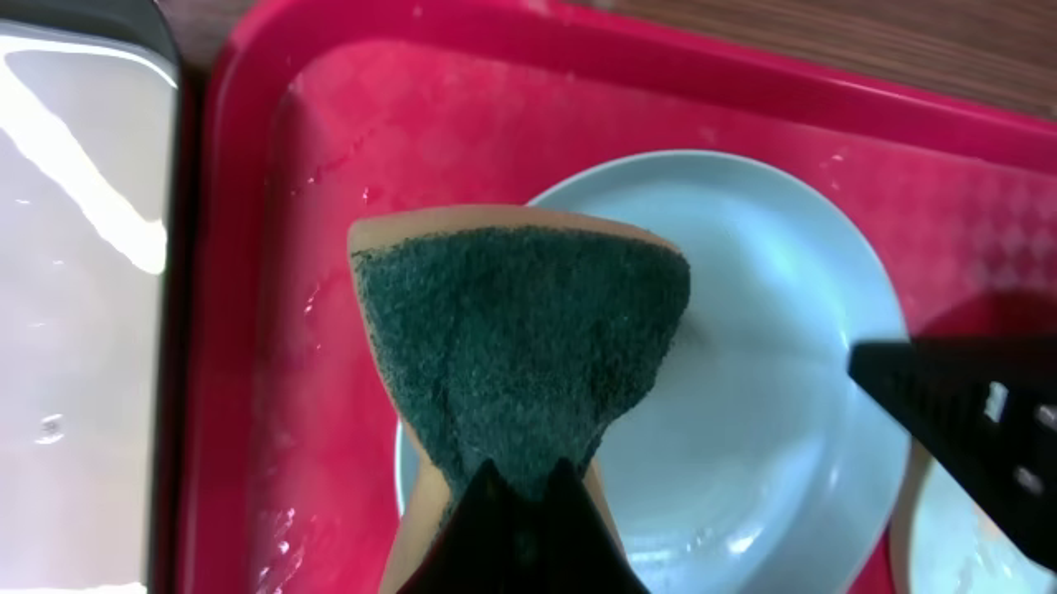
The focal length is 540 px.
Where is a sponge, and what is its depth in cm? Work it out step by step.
Pixel: (522, 304)
Edge pixels: (375, 355), (666, 350)
Apparent size = √((666 − 375)² + (355 − 350)²) = 291 px
Actual size ≈ 4.9 cm
Depth = focal length × actual size / apparent size = 540 × 4.9 / 291 = 9.1 cm
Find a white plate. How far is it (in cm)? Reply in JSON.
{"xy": [753, 456], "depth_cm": 20.6}
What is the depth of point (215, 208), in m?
0.144
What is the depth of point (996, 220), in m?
0.227
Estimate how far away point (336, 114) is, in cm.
15.8
